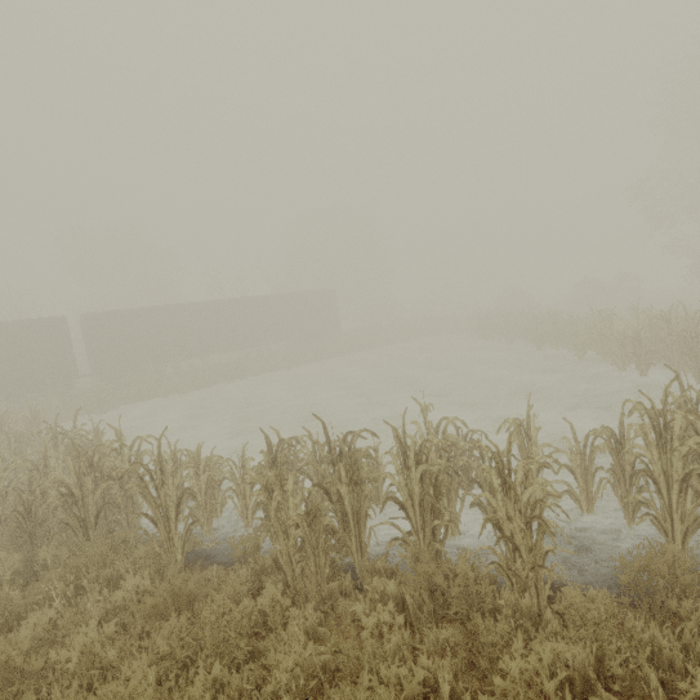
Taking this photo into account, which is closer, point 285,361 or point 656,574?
point 656,574

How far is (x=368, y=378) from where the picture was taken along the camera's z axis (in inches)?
879

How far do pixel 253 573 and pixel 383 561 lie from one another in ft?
5.44

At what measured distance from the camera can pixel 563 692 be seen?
3.11 meters

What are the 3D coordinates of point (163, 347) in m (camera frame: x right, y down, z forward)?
(-12.27, -0.16, 27.23)

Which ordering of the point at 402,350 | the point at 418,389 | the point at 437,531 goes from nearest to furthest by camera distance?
the point at 437,531 → the point at 418,389 → the point at 402,350

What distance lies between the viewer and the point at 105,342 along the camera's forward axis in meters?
25.2

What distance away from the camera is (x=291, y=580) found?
498cm

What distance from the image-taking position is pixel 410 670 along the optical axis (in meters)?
3.52

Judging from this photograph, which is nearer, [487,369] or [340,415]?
[340,415]

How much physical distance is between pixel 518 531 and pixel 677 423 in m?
2.09

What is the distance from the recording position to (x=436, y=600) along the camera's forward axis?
413cm

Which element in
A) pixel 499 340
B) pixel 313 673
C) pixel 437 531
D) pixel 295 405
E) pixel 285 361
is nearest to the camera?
pixel 313 673

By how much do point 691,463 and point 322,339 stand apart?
31510mm

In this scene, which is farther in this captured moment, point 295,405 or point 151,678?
point 295,405

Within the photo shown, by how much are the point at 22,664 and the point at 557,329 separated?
67.1 feet

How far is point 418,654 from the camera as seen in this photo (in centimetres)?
382

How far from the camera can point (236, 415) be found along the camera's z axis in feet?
60.7

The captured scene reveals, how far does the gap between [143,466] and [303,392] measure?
52.7 feet

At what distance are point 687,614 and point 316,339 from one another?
107 feet

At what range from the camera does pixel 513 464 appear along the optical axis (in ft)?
27.1
